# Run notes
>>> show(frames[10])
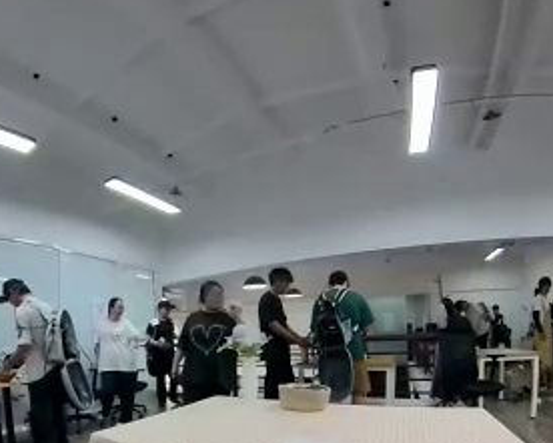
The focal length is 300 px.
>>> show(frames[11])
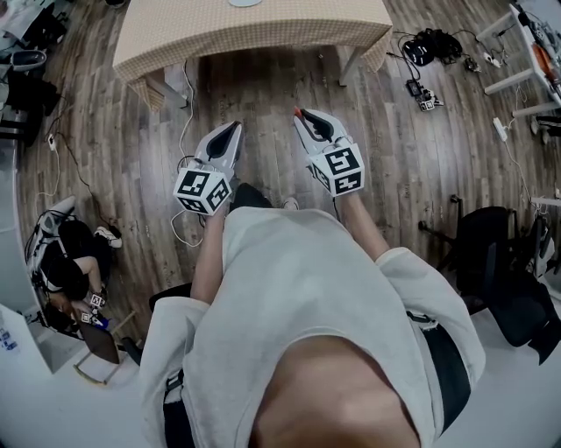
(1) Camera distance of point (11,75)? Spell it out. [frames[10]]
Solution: Two hundred twenty-eight centimetres.
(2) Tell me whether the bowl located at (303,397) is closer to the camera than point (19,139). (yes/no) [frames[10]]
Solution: Yes.
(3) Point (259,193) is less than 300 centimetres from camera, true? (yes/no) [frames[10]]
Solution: No.
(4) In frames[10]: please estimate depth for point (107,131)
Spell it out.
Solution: Three hundred thirty-nine centimetres.
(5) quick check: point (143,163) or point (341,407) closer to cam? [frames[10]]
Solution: Point (341,407).
